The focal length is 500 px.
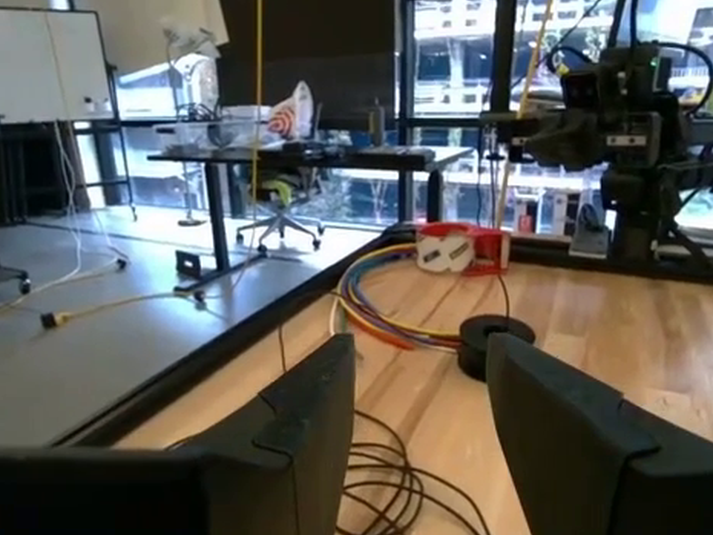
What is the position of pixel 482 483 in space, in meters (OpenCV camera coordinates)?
(0.083, 0.143, 0.325)

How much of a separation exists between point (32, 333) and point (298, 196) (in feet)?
6.179

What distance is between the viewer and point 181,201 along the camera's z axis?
4403 mm

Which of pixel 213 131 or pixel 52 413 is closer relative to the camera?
pixel 52 413

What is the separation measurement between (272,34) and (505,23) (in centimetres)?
282.3

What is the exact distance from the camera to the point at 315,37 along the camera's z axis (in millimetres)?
3424

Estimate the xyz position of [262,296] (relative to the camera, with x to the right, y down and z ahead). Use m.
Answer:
(-0.529, 0.165, 2.822)

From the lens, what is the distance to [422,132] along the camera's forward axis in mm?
3478

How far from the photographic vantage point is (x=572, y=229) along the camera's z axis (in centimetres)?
81.4

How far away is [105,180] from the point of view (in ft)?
14.894

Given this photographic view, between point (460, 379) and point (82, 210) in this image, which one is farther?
point (82, 210)

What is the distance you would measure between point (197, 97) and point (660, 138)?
12.781ft

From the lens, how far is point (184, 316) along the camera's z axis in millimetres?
2557

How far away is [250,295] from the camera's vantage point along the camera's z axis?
2.851 meters

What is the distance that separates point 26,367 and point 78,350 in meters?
0.203

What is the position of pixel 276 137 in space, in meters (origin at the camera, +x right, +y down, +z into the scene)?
(-0.487, -0.796, 3.045)

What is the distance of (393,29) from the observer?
3.253 metres

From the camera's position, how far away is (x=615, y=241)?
68.5cm

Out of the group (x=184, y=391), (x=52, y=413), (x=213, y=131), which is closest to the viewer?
(x=184, y=391)

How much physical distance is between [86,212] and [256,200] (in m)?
2.092

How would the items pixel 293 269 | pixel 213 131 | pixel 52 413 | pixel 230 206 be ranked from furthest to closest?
1. pixel 230 206
2. pixel 293 269
3. pixel 213 131
4. pixel 52 413

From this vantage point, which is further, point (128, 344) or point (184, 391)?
point (128, 344)

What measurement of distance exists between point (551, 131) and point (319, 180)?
323.0 centimetres
